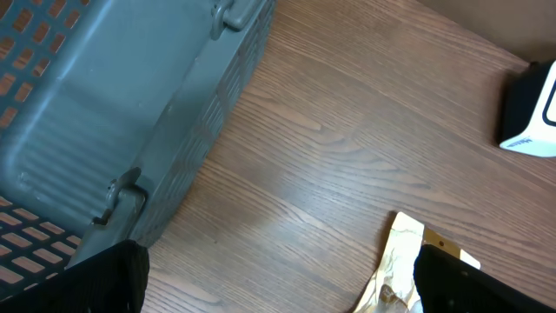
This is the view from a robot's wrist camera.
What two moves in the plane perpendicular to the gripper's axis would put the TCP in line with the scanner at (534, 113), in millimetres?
Right 338 millimetres, then down 38 millimetres.

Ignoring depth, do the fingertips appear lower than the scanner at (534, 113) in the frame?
Yes.

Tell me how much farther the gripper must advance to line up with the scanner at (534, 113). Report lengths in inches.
11.3 inches.

